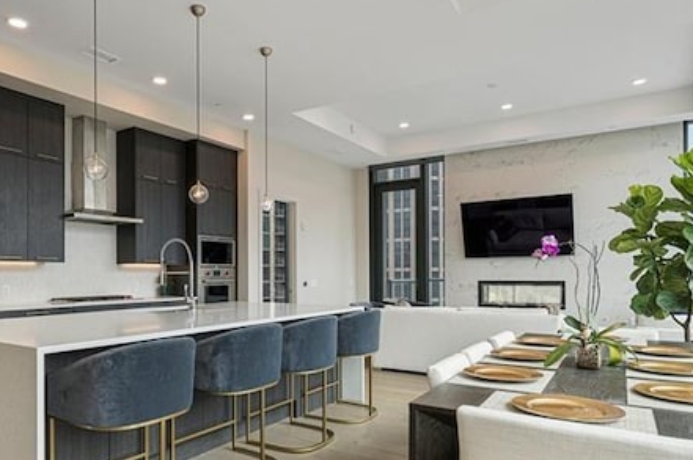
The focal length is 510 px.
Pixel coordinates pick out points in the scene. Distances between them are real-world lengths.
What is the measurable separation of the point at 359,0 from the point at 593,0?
1663mm

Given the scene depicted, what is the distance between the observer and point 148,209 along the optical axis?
5.89m

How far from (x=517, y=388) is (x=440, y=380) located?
11.3 inches

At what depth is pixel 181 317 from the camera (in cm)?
325

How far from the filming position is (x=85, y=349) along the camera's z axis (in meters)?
2.28

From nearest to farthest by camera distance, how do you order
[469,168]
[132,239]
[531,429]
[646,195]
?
[531,429]
[646,195]
[132,239]
[469,168]

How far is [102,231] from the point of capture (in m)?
5.78

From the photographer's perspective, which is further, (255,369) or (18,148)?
(18,148)

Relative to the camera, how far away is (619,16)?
4244mm

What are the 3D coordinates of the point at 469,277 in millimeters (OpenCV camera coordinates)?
(1988, 793, 8658)

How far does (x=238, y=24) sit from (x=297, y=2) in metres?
0.58

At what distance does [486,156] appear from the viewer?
28.7 feet

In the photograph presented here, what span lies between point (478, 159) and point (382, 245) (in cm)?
225

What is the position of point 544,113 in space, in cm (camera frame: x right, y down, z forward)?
(279, -164, 777)

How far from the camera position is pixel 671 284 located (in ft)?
12.3

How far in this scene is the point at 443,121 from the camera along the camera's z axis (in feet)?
26.5

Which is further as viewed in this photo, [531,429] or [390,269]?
[390,269]

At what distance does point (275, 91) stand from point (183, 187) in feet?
5.88

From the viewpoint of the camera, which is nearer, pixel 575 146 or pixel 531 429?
pixel 531 429

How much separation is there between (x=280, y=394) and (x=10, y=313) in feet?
8.21

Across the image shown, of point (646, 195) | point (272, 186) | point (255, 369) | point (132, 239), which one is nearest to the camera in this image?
point (255, 369)

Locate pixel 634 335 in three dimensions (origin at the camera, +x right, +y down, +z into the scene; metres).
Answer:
(2.03, 0.76, 3.83)

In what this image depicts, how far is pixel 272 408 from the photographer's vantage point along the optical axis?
12.3 feet
